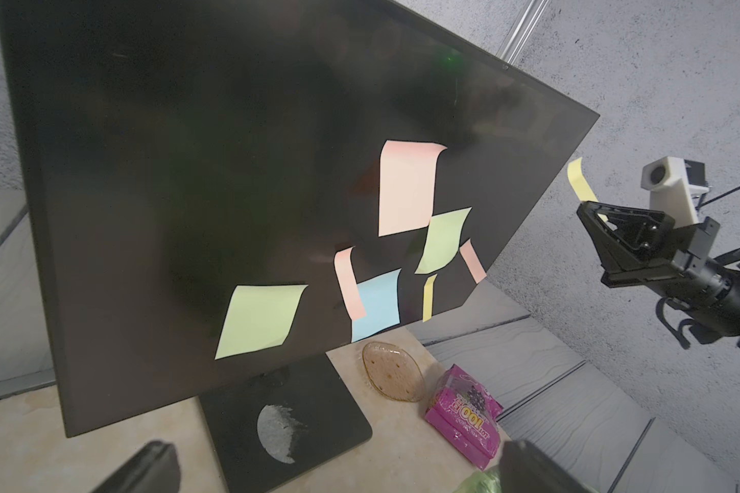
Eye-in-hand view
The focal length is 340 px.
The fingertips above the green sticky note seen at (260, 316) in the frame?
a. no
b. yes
a. no
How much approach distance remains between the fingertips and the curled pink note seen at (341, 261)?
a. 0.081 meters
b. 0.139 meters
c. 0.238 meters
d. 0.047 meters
c. 0.238 meters
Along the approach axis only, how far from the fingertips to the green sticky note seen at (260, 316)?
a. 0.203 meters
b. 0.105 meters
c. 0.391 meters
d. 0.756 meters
a. 0.203 meters
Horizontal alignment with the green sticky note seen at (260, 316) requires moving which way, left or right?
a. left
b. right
a. left
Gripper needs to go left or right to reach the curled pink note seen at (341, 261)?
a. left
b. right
b. right
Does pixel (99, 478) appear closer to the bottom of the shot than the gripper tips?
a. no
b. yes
b. yes
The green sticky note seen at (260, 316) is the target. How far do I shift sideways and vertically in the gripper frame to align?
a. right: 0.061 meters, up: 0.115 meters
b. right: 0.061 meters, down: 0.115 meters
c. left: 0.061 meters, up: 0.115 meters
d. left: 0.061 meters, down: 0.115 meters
d. left: 0.061 meters, down: 0.115 meters
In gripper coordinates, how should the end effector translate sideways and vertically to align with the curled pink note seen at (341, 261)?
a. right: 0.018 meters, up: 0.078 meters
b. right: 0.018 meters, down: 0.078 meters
b. right: 0.018 meters, down: 0.078 meters
